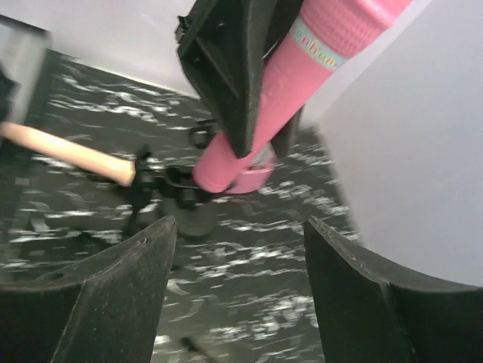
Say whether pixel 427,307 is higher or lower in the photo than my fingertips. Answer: Lower.
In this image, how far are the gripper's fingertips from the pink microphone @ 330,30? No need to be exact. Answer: 4 inches.
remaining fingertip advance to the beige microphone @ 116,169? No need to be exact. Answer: 10 inches.
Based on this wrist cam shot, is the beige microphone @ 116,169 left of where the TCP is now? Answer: Yes.
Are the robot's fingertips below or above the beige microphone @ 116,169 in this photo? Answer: Below.
